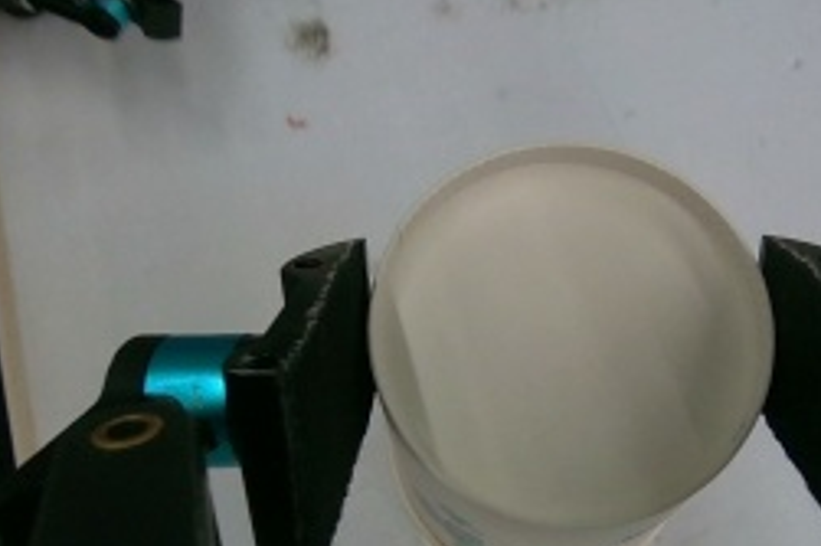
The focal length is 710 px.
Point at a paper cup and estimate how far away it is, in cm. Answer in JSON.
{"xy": [570, 328], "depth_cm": 10.0}
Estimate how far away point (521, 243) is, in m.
0.104
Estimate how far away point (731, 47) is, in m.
0.388
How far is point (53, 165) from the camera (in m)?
0.348
